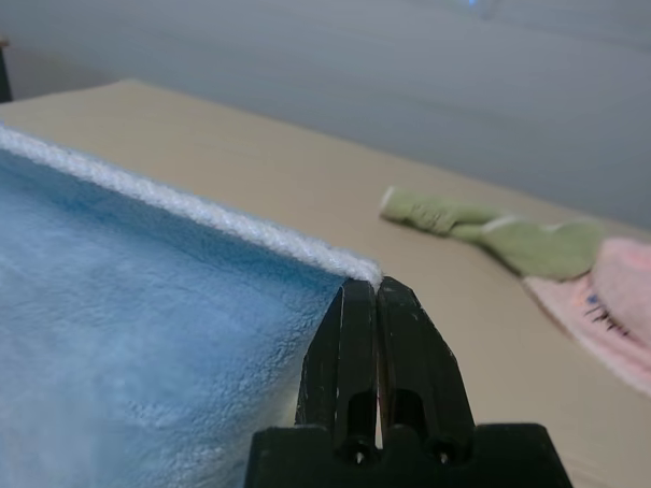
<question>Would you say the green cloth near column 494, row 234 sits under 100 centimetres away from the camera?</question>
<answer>Yes.</answer>
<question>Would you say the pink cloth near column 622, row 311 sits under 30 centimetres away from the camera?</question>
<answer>No.</answer>
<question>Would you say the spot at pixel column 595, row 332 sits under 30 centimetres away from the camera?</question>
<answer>No.</answer>
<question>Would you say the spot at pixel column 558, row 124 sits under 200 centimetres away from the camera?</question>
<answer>Yes.</answer>
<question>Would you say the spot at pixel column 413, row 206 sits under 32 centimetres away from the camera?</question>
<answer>No.</answer>
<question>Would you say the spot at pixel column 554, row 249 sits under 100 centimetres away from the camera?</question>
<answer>Yes.</answer>
